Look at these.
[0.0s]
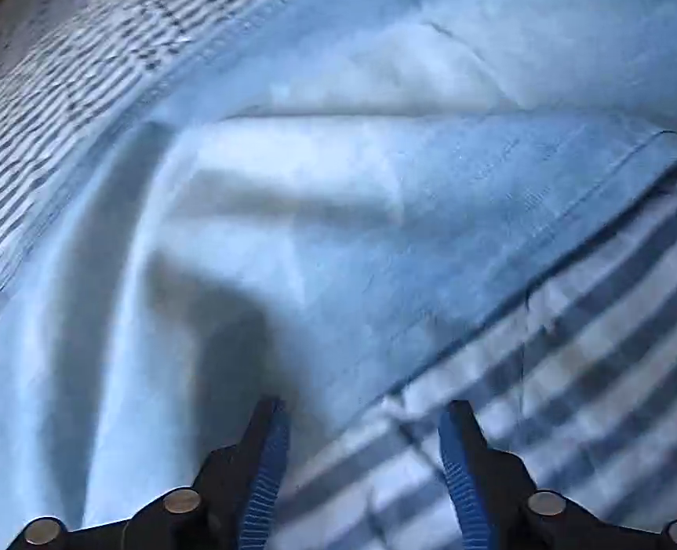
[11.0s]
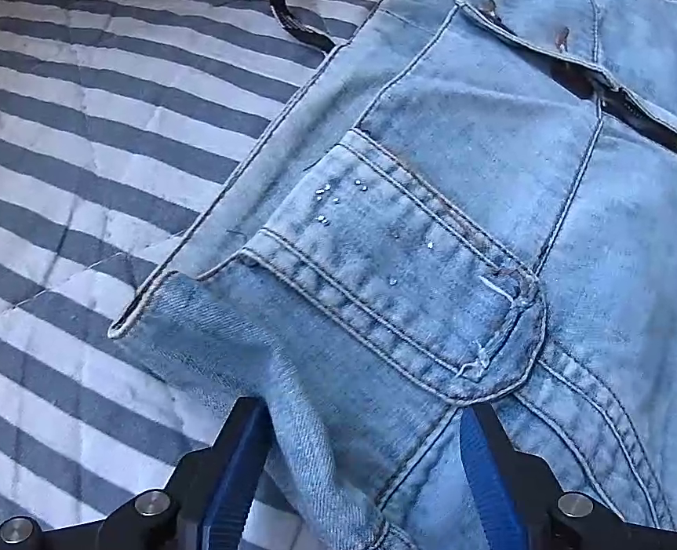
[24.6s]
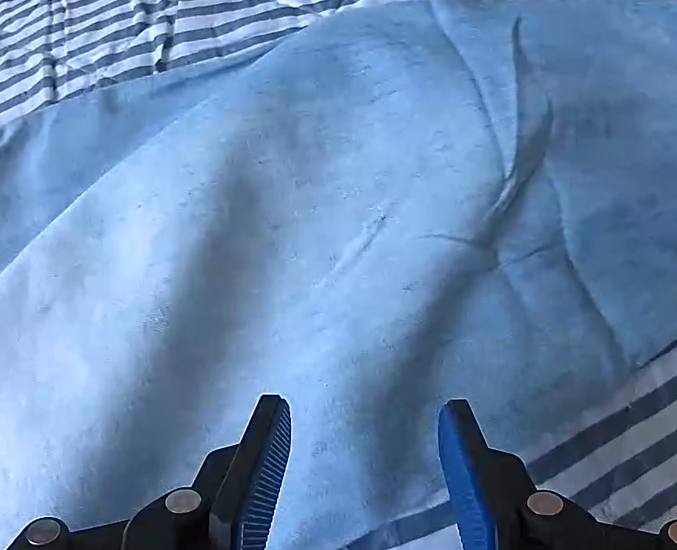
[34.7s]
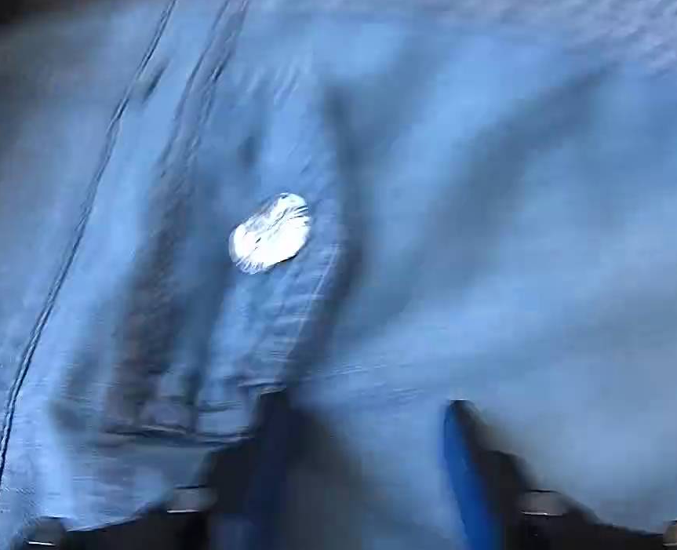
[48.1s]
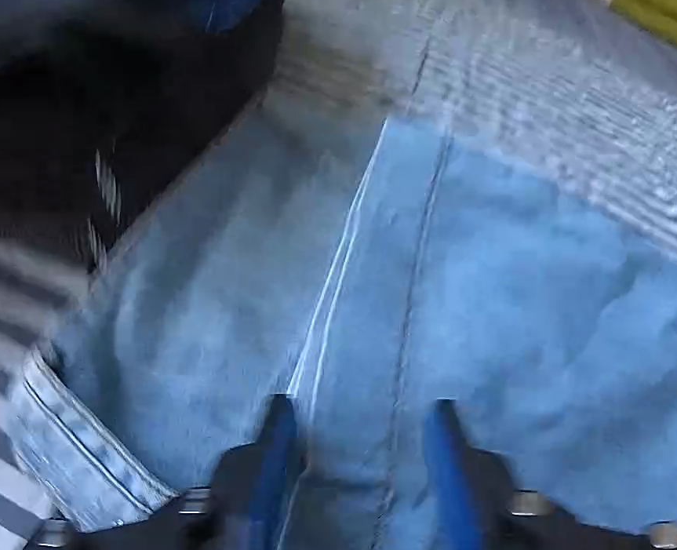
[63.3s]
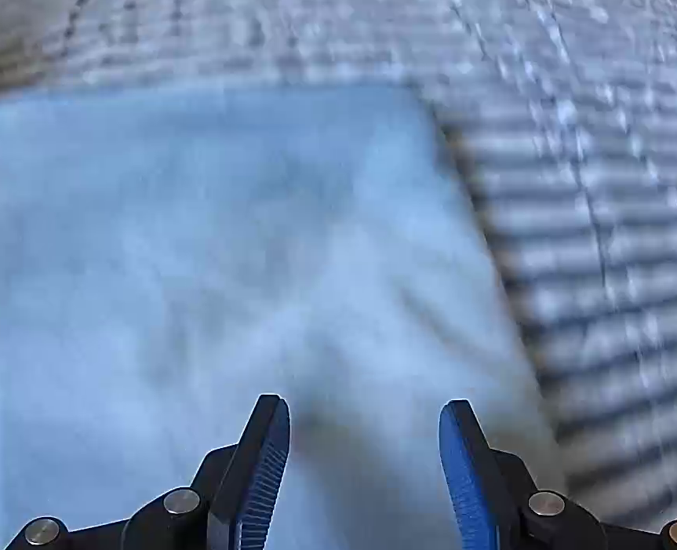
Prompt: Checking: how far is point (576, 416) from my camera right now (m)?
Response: About 0.18 meters from the camera.

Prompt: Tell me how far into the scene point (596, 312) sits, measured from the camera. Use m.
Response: Close to 0.21 meters.

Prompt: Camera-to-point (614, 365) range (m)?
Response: 0.20 meters from the camera.

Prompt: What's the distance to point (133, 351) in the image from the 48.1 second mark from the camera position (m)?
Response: About 0.16 meters from the camera.

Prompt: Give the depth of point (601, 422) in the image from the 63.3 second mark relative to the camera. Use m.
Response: I'd say 0.18 meters.

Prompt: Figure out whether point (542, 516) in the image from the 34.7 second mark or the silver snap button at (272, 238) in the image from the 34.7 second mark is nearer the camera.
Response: Point (542, 516) in the image from the 34.7 second mark is in front.

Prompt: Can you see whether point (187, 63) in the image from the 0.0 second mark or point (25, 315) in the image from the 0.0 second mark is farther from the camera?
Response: The farther one is point (187, 63) in the image from the 0.0 second mark.

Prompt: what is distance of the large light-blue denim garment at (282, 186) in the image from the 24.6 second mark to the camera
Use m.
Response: About 0.20 meters.

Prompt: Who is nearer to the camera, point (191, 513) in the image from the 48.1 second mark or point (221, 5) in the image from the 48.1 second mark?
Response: Going with point (191, 513) in the image from the 48.1 second mark.

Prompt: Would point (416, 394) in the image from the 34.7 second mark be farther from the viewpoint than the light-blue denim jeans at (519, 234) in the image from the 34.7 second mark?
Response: No.

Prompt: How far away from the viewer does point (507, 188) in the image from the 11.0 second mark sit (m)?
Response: Somewhere near 0.17 meters.

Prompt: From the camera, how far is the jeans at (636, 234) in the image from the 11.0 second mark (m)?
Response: Somewhere near 0.16 meters.

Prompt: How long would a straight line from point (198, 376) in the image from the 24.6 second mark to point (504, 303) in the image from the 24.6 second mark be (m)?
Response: I'd say 0.12 meters.

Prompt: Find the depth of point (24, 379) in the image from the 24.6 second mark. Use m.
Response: That's 0.16 meters.

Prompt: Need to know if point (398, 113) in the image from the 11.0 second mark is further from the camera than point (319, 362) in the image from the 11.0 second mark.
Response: Yes.

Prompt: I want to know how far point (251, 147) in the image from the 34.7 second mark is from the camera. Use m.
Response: It's 0.17 meters away.

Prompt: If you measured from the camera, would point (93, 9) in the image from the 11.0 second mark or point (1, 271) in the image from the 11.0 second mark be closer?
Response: It looks like point (1, 271) in the image from the 11.0 second mark is nearer.

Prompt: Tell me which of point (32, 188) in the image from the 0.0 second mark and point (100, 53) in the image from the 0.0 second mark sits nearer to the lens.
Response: The nearer one is point (32, 188) in the image from the 0.0 second mark.

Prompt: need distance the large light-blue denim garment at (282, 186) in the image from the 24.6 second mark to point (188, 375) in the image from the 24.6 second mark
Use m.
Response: About 0.09 meters.

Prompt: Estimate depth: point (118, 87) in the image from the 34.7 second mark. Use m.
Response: Approximately 0.18 meters.

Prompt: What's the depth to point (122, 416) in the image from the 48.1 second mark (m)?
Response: Roughly 0.15 meters from the viewpoint.

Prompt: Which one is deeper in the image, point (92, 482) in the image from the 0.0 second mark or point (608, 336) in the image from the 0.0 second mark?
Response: Point (92, 482) in the image from the 0.0 second mark, it's more distant.

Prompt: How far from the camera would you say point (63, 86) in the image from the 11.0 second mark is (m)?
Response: 0.17 meters from the camera.

